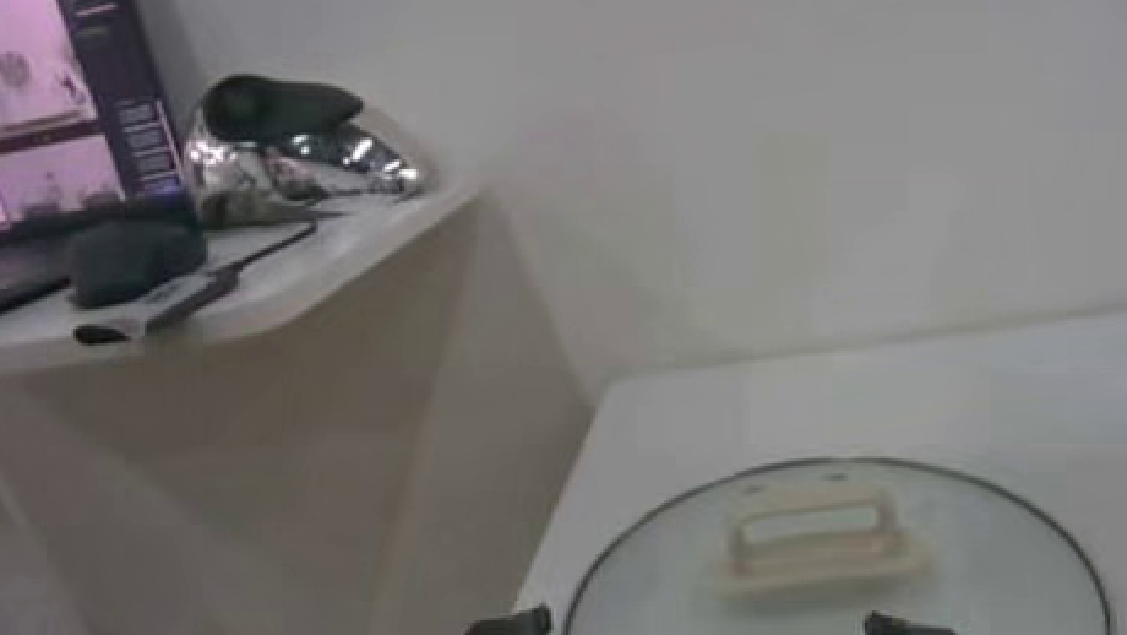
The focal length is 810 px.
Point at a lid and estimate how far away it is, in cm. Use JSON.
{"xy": [728, 596], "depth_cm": 45.2}
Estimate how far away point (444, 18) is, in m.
0.639
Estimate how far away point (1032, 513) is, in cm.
46.6
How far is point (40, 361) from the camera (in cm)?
43.2
